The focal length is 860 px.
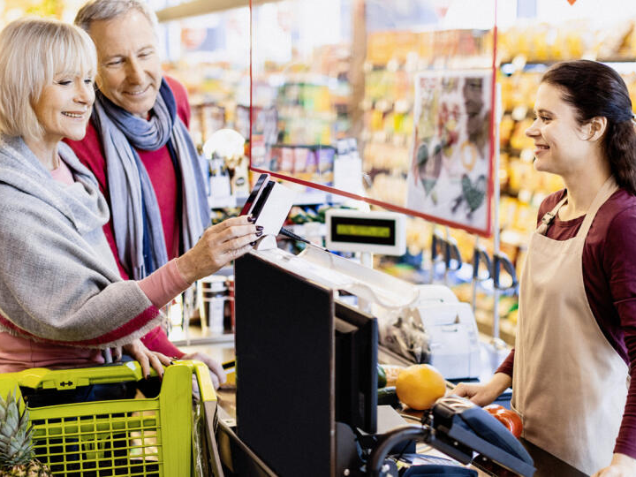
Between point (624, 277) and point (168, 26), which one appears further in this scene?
point (168, 26)

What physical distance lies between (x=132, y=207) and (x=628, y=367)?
138 centimetres

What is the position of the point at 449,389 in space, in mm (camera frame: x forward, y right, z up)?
(2230, 340, -390)

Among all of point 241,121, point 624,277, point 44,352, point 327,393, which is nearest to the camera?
point 327,393

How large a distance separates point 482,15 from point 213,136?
2859 mm

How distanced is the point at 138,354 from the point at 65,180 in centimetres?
48

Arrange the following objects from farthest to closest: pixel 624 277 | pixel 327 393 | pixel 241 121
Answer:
1. pixel 241 121
2. pixel 624 277
3. pixel 327 393

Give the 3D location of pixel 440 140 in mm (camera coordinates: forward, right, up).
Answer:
(1319, 187, 150)

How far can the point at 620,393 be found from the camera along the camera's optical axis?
1.86 m

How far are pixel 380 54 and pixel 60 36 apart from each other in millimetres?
801

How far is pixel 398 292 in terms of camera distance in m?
1.23

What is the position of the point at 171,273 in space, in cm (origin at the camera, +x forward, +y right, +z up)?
(188, -32, -8)

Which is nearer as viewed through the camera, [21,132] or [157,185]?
[21,132]

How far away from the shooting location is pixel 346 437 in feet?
4.20

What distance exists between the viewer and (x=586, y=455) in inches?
73.5

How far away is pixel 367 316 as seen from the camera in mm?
1288

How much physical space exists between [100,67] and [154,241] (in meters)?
0.52

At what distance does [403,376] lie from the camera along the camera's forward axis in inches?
80.2

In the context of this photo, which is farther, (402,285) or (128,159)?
(128,159)

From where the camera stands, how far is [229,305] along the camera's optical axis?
3446mm

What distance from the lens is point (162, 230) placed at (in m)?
2.59

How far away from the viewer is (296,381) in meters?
1.32

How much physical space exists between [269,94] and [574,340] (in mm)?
949
